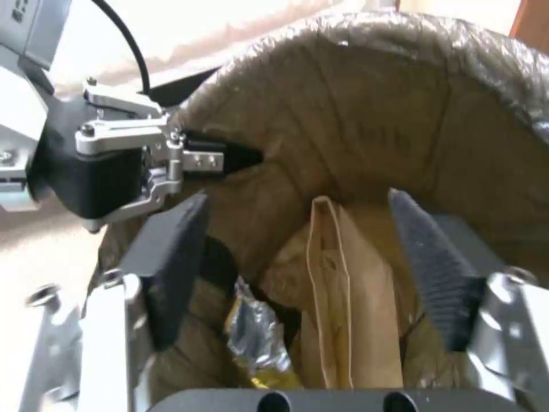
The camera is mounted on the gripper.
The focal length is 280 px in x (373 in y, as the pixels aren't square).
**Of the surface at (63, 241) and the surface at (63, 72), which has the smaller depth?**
The surface at (63, 72)

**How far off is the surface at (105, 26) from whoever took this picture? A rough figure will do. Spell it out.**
Sixty-four centimetres

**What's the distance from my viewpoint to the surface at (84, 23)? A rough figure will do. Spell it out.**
Sixty-three centimetres

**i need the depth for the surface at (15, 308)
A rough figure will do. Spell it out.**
Sixty-five centimetres

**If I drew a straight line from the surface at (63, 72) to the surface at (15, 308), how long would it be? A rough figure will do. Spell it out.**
Forty-three centimetres

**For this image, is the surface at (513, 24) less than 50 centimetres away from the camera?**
No

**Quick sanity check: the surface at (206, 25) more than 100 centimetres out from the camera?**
No

